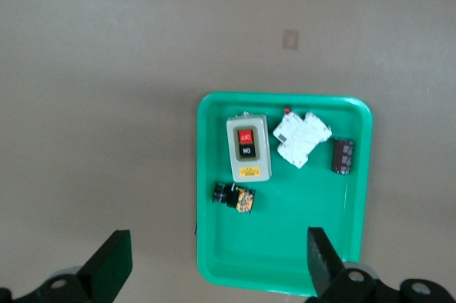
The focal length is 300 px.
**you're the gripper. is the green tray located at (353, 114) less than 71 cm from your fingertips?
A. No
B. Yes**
B. Yes

